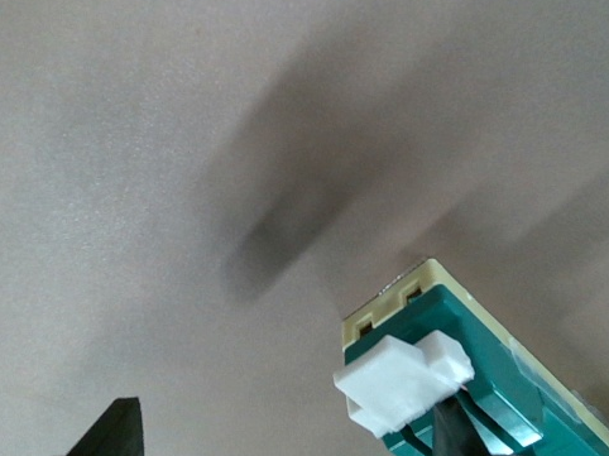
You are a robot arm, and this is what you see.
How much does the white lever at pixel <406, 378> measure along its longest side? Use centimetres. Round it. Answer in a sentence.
Tip to tip, the white lever at pixel <406, 378> measures about 4 centimetres.
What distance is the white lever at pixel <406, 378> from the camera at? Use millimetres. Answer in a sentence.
The depth of the white lever at pixel <406, 378> is 136 millimetres.
